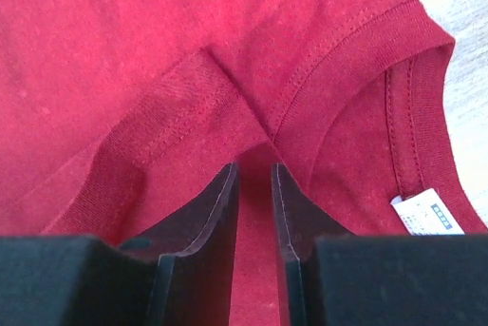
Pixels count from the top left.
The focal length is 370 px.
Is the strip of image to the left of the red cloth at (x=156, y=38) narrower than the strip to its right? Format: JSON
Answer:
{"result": "yes"}
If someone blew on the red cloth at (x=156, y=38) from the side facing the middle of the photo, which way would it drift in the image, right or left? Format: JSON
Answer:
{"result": "left"}
